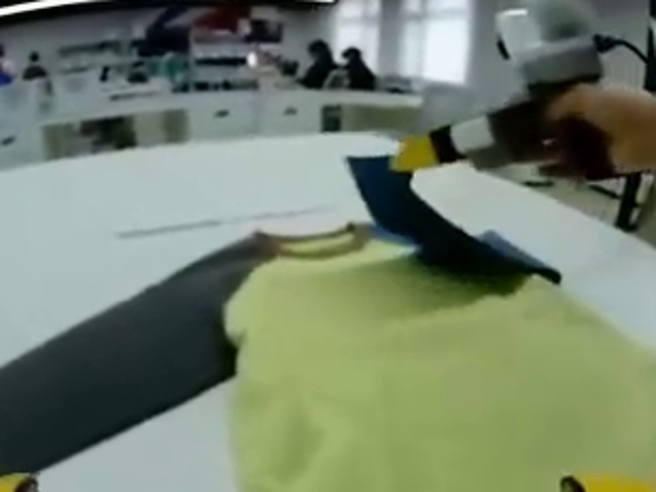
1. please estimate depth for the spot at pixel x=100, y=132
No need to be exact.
Approx. 441 cm.
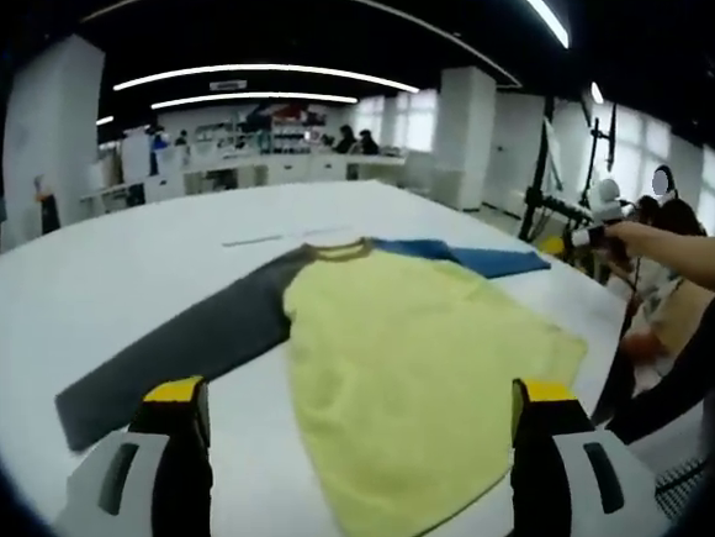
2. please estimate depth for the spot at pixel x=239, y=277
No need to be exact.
Approx. 37 cm.
